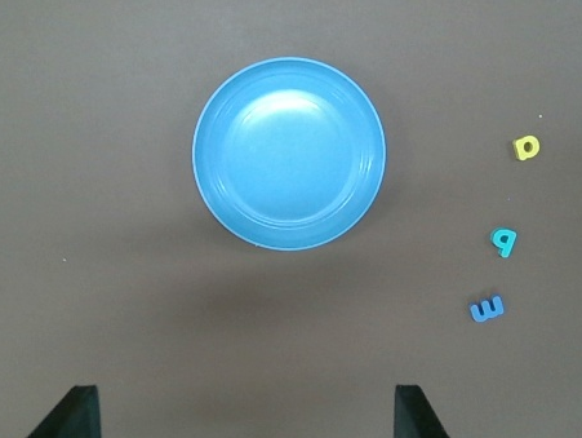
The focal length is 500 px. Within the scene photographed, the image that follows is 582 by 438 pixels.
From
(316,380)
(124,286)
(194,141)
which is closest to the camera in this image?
(194,141)

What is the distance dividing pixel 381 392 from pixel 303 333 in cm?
12.0

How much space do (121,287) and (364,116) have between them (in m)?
0.320

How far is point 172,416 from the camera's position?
1.918 feet

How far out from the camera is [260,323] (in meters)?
0.569

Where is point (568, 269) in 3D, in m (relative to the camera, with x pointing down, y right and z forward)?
(0.058, 0.322, 0.585)

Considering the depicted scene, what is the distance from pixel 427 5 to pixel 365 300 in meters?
0.324

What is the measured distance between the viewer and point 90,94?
1.660ft

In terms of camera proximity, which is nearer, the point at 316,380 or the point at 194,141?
the point at 194,141

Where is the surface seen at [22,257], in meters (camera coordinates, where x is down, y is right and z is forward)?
(0.042, -0.291, 0.534)

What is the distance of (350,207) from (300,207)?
0.176 ft

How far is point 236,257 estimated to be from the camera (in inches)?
21.73

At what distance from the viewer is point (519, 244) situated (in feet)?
1.885

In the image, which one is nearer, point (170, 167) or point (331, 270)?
point (170, 167)

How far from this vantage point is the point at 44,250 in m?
0.534

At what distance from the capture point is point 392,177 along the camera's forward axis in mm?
548

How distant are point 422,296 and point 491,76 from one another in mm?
253

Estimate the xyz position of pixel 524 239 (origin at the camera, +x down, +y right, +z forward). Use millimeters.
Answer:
(23, 266, 574)

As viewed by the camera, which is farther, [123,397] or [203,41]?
[123,397]

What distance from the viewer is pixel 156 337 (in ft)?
1.849

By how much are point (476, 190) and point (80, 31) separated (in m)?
0.452

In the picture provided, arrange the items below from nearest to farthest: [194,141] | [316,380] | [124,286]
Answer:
[194,141] → [124,286] → [316,380]

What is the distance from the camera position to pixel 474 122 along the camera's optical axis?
1.780 feet
